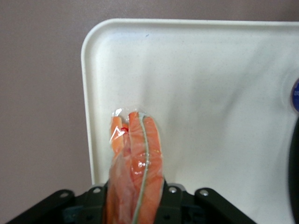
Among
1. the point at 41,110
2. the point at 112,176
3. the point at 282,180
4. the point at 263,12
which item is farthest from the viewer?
the point at 282,180

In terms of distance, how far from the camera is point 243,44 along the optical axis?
0.547 ft

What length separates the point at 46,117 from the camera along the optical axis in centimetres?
18.8

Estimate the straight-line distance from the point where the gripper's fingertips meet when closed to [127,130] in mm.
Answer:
41

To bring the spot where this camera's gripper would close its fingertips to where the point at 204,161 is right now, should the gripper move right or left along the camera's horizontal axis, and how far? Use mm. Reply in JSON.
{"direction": "right", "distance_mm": 69}

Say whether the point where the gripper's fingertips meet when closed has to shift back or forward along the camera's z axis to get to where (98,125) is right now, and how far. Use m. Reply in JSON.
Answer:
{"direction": "forward", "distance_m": 0.032}

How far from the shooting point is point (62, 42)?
16.8 centimetres

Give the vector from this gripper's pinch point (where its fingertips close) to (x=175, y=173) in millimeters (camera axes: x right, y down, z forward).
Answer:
(37, 16, 49)

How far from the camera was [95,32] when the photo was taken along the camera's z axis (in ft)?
0.524

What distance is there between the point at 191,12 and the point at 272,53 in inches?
3.40

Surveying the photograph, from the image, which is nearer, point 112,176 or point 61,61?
point 112,176

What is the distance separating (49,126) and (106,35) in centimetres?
11.2

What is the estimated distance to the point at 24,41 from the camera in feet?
0.550

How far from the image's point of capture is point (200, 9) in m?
0.160

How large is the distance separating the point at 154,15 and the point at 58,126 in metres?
0.148

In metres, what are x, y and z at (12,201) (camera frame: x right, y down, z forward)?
(-0.169, 0.109, 0.217)

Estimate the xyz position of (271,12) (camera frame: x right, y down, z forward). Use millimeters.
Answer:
(108, -90, 161)

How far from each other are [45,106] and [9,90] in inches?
1.50

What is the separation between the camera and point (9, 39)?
167 mm

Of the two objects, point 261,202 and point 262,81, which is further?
point 261,202

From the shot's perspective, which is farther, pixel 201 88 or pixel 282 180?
pixel 282 180

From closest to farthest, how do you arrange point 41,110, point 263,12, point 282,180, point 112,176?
1. point 112,176
2. point 263,12
3. point 41,110
4. point 282,180

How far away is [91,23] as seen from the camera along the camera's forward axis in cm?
16.4

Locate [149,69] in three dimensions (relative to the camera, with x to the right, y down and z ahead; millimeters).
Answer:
(-2, -41, 173)

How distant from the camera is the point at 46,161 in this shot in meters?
0.203

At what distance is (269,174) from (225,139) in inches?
2.83

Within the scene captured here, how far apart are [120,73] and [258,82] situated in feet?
0.448
